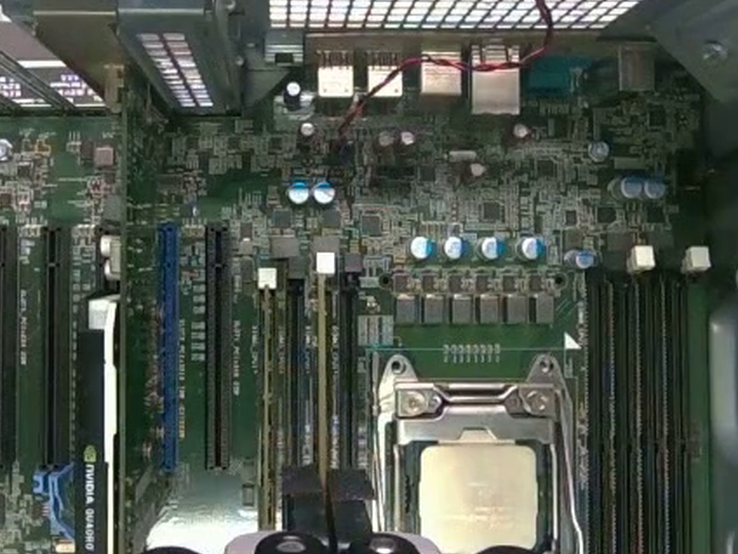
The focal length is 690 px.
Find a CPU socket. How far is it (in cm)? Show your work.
Location: (479, 488)
Opposite edges: (376, 458), (573, 460)
Size in the image = sqrt((573 - 376)**2 + (460 - 458)**2) = 197 px
Actual size ~ 7.3 cm
Depth = focal length * actual size / size in the image = 690 * 7.3 / 197 = 25.6 cm
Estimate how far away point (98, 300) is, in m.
0.203
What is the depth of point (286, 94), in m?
0.257
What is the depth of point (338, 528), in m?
0.121
